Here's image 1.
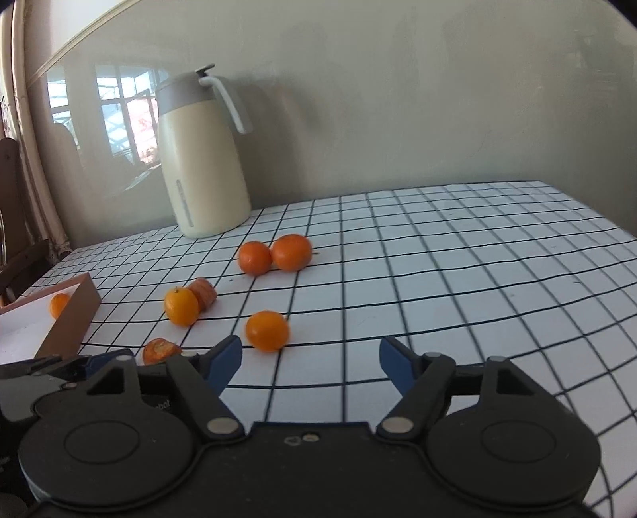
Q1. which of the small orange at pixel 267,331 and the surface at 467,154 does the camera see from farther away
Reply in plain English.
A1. The surface at 467,154 is further away.

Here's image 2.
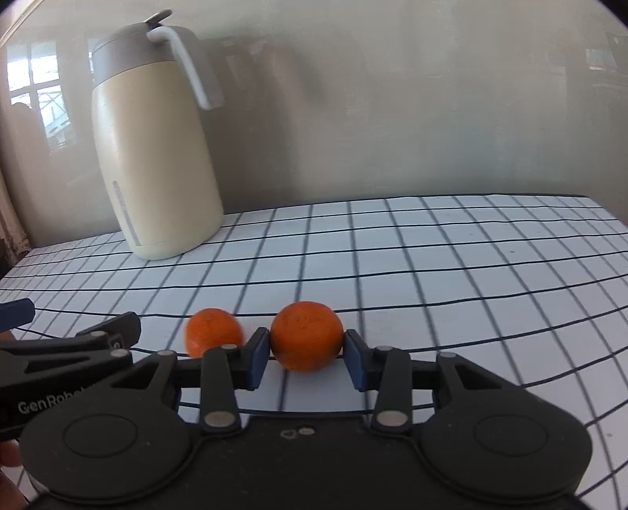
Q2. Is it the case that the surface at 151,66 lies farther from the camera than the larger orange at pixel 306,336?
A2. Yes.

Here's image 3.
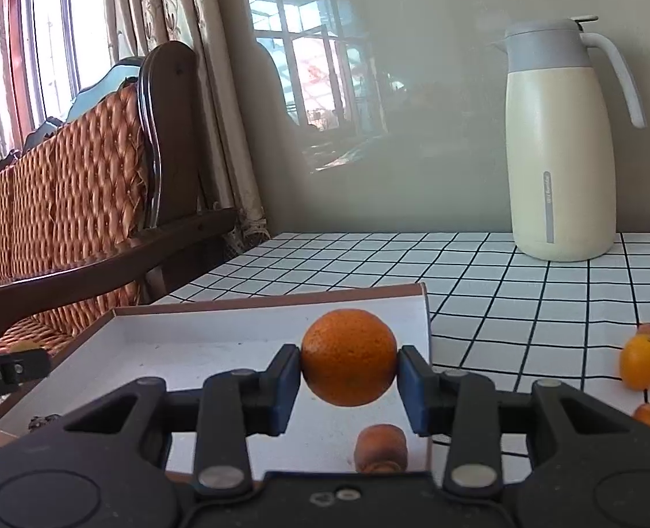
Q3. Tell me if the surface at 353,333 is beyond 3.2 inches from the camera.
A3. Yes.

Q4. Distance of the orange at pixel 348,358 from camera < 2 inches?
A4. No.

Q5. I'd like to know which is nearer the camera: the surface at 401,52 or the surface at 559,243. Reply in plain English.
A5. Pretty sure it's the surface at 559,243.

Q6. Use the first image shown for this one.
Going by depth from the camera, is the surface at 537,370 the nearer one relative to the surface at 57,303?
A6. Yes.

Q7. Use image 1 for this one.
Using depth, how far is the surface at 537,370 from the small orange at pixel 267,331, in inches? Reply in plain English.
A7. I'd say 7.6 inches.

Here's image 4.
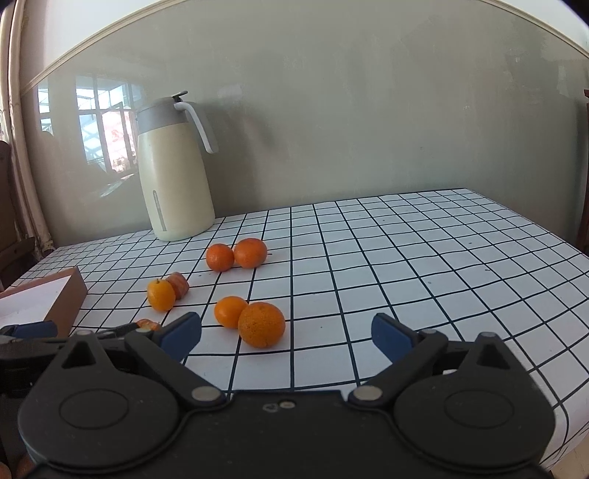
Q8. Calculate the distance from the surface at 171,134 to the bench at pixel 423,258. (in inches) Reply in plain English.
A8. Roughly 17.9 inches.

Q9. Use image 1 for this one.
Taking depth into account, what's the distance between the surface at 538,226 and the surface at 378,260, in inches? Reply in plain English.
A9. 9.2 inches or so.

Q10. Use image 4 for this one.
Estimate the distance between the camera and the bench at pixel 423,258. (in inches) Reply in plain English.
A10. Close to 12.5 inches.

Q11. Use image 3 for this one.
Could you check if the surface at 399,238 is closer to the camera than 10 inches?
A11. No.

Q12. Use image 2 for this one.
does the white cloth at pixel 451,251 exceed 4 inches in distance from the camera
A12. Yes.

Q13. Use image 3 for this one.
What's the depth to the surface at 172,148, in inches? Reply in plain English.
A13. I'd estimate 28.6 inches.

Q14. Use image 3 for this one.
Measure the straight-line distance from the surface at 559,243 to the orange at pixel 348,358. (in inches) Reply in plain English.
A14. 15.6 inches or so.

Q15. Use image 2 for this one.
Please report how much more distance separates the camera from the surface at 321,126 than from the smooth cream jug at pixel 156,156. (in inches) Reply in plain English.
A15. Just about 3.8 inches.

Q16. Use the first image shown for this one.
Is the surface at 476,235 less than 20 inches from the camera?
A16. Yes.

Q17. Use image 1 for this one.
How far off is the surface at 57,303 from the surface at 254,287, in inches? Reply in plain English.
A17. Roughly 11.3 inches in a straight line.

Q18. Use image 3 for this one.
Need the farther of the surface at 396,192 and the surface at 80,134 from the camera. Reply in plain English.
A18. The surface at 80,134 sits farther back.

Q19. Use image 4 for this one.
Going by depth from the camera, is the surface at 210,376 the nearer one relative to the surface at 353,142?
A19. Yes.

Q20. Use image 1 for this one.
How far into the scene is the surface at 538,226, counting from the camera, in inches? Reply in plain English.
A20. It's 12.1 inches away.

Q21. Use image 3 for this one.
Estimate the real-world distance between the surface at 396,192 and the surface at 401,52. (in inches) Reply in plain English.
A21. Close to 8.9 inches.

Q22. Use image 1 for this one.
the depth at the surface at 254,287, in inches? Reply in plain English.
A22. Looks like 12.1 inches.

